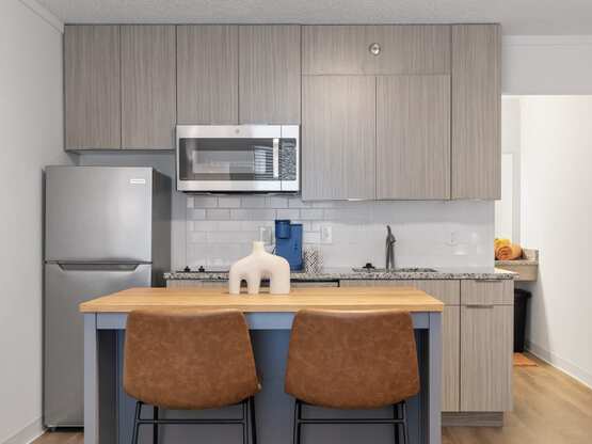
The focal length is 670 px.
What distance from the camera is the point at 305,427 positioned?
2854 mm

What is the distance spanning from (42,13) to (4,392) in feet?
7.19

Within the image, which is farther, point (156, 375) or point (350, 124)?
point (350, 124)

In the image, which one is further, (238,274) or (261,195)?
(261,195)

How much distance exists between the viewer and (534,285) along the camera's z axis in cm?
606

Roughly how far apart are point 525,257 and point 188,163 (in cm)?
347

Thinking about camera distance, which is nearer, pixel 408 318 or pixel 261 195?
pixel 408 318

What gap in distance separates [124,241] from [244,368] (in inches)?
71.1

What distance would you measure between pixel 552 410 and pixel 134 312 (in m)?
3.13

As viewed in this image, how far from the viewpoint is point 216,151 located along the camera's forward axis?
168 inches

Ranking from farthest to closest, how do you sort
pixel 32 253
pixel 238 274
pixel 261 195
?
pixel 261 195 → pixel 32 253 → pixel 238 274

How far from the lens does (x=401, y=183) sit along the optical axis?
14.2 ft

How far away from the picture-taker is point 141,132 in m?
4.30

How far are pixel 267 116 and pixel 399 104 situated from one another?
861mm

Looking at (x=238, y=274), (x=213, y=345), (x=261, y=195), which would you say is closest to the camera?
(x=213, y=345)

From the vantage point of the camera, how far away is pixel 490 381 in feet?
13.3

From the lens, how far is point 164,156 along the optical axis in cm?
465

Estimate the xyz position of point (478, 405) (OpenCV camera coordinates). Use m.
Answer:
(1.10, 1.10, 4.05)

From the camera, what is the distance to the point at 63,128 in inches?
169

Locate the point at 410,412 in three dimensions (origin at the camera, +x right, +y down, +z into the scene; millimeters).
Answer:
(482, 804, 2828)

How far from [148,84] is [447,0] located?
191 centimetres

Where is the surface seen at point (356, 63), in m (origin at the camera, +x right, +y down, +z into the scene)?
(0.39, -1.03, 4.34)

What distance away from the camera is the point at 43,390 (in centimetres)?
391
